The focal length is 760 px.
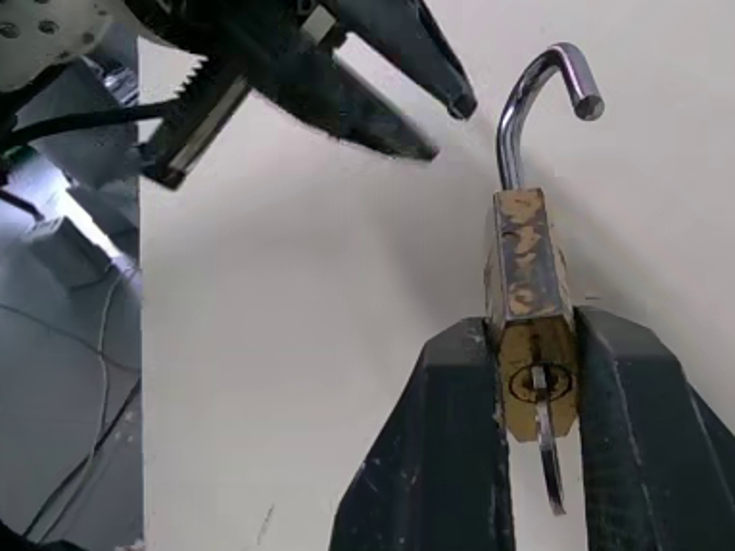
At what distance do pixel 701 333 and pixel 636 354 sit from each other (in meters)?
0.138

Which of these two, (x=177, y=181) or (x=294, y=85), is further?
(x=177, y=181)

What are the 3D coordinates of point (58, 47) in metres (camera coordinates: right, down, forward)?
(-0.095, -0.071, 0.245)

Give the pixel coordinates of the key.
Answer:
[549, 477]

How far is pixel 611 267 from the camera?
230 mm

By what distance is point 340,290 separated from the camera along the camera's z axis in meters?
0.283

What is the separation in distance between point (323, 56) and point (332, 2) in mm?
11

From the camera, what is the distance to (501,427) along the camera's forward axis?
0.070 metres

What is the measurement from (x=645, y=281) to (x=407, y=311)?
8.0 centimetres

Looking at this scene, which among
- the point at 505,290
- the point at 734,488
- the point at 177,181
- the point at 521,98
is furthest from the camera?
the point at 177,181

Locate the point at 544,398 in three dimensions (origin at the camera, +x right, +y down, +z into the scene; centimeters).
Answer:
(2.3, 1.6, 9.6)

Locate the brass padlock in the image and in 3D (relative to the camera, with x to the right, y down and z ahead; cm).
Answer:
(521,279), at (2.0, 0.0, 9.7)

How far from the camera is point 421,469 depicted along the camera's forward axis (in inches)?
2.63

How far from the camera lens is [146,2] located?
6.74 inches

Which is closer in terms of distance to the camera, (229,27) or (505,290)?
(505,290)

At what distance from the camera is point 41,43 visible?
0.792 ft

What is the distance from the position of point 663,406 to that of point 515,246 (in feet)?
0.123

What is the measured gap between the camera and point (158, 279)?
351 mm

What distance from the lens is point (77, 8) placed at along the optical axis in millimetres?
232
